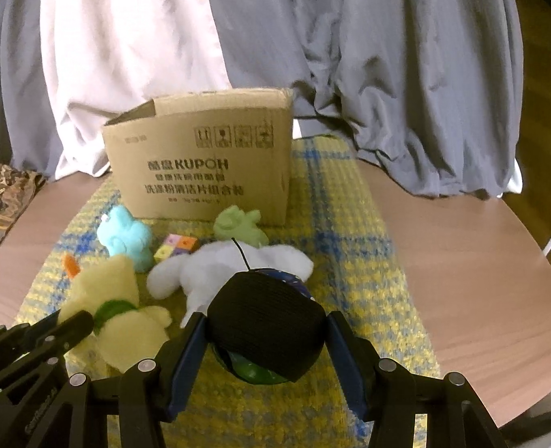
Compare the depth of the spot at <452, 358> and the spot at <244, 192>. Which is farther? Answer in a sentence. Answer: The spot at <244, 192> is further away.
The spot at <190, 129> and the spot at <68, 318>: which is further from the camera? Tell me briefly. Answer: The spot at <190, 129>.
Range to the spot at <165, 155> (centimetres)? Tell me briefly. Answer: 26.0 centimetres from the camera.
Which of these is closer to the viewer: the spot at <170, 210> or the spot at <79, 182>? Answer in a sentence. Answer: The spot at <170, 210> is nearer the lens.
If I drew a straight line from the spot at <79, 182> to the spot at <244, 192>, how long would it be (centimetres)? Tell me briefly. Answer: Best guess: 49.7 centimetres.
